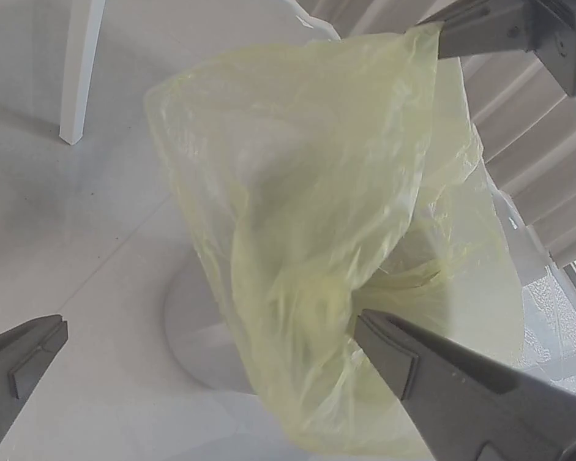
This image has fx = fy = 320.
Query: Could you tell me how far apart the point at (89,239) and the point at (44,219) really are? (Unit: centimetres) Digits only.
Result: 6.4
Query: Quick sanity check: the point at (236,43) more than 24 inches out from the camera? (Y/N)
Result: Y
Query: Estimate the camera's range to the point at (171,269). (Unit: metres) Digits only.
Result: 0.414
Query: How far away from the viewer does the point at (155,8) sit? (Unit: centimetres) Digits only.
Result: 63.6
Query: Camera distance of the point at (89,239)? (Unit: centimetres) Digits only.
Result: 35.7
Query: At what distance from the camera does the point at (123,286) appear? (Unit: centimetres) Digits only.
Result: 36.4
